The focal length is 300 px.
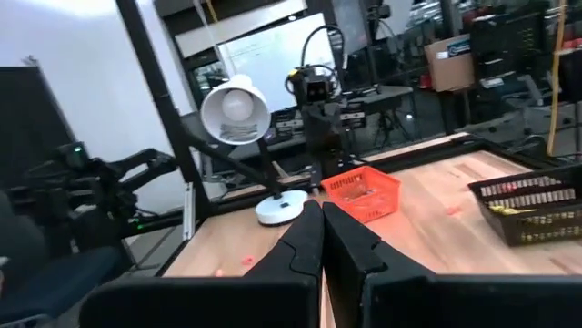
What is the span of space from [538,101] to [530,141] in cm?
339.3

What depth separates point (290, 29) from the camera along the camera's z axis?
3.112 meters

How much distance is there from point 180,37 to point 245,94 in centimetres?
353.7

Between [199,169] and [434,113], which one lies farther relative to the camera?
[434,113]

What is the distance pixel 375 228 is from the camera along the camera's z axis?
51.3cm

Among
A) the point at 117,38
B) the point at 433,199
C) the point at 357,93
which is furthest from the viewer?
the point at 117,38

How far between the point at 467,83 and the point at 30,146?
3089mm

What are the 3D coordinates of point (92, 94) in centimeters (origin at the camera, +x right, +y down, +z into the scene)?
(-177.5, -60.0, 253.0)

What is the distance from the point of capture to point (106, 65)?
108.24 inches

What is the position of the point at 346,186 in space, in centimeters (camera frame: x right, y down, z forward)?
(10.9, 5.0, 65.3)

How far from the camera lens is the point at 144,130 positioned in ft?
10.004

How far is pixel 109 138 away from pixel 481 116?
4.044m

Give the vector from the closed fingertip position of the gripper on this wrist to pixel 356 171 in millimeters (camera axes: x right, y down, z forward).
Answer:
(124, 0, 551)

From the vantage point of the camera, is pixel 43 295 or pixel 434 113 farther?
pixel 434 113

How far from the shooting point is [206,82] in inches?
142.97

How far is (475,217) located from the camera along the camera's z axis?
0.459 metres

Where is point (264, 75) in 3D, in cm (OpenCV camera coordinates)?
(-35.7, -96.5, 321.8)

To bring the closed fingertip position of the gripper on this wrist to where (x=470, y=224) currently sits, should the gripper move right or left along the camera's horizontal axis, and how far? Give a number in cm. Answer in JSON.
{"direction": "right", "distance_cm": 25.4}

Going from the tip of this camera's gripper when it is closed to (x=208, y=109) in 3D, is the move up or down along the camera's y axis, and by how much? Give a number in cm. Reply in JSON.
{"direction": "up", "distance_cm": 12.0}

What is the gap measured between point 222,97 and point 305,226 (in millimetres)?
507

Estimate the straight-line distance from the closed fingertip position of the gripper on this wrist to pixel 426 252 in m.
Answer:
0.364

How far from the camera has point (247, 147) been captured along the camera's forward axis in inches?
50.82

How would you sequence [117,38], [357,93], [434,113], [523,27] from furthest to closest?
[434,113], [117,38], [523,27], [357,93]

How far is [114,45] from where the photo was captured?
2.897m

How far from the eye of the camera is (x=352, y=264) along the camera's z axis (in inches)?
2.61

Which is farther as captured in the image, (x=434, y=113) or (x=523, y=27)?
(x=434, y=113)

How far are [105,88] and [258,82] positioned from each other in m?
1.470
